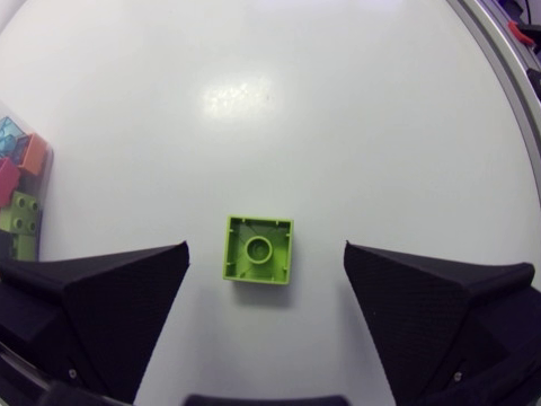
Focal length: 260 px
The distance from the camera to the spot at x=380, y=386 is 0.124 m.
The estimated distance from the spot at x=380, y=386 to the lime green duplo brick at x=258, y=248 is 0.125 m.
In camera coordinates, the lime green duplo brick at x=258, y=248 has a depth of 0.130 m.
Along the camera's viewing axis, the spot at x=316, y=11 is 0.175 m out.
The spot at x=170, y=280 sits 0.098 m from the camera.
